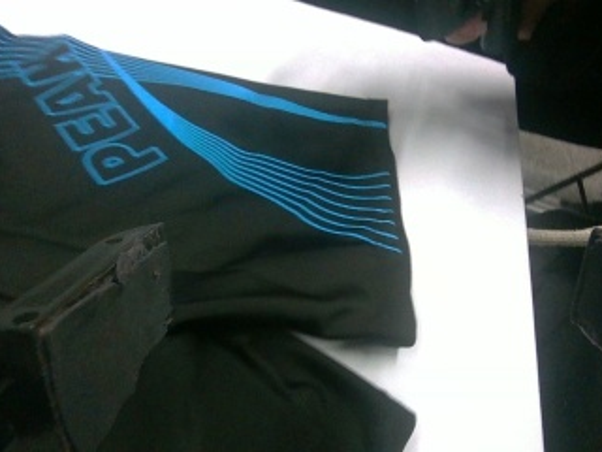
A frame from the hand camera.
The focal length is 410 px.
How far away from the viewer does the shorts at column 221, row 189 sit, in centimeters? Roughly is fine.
23 centimeters.

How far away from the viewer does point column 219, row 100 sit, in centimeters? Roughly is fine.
29 centimeters.

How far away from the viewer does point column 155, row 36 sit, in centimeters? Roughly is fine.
34 centimeters.

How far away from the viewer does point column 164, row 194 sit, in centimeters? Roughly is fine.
23 centimeters.

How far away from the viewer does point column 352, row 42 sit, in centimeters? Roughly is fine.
38 centimeters.

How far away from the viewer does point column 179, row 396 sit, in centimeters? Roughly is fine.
16 centimeters.

